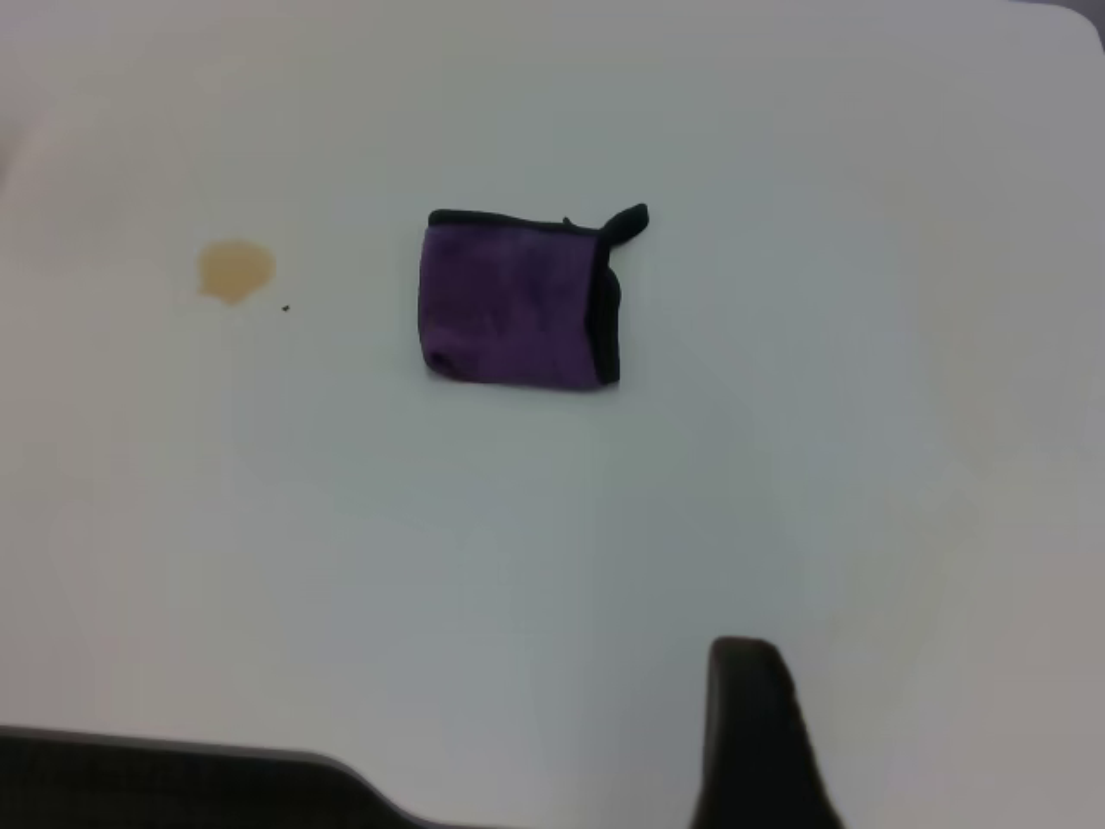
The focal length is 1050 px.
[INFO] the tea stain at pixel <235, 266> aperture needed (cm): 4
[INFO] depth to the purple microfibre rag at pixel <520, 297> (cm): 57
